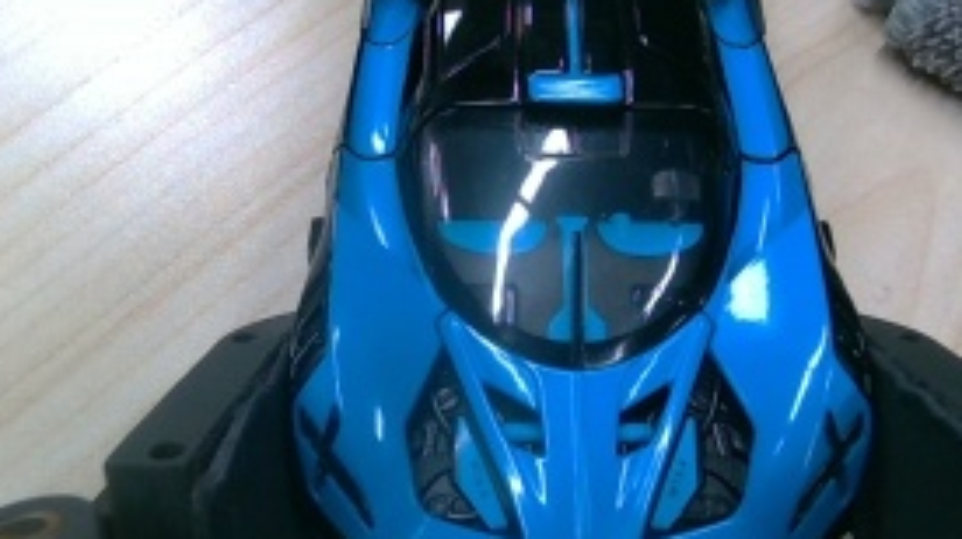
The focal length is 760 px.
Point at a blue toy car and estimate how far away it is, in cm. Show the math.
Position in the image: (582, 372)
Edges: (306, 292), (844, 292)
Size in the image = 844 - 306 = 538 px
True size: about 5.9 cm
Depth = focal length * true size / size in the image = 760 * 5.9 / 538 = 8.3 cm
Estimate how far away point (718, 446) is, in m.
0.08
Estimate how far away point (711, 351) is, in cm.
7.9
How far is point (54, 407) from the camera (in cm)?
10.9
